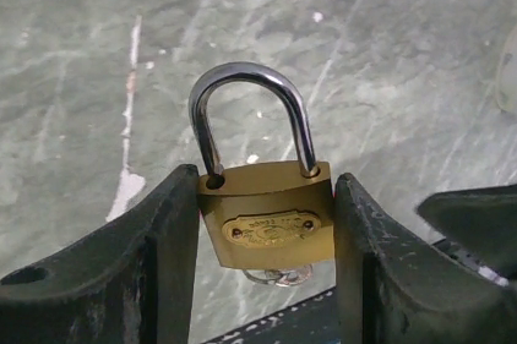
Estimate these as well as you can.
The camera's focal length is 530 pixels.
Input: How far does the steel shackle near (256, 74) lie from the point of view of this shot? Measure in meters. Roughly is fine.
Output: 0.13 m.
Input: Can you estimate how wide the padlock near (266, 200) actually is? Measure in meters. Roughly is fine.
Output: 0.03 m.
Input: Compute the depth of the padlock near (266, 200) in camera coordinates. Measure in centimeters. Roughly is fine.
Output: 14 cm.
